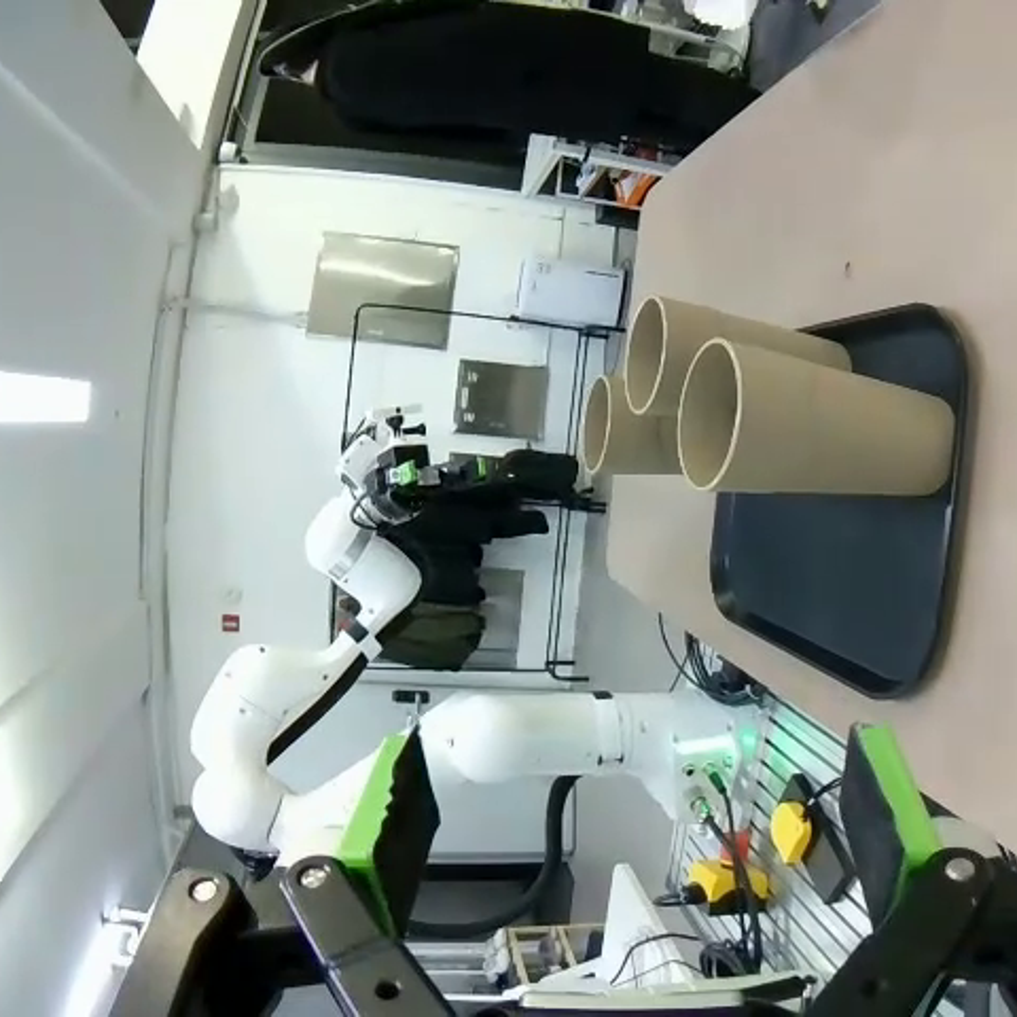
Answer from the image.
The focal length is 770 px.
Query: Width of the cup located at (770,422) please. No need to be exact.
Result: Approximately 7 centimetres
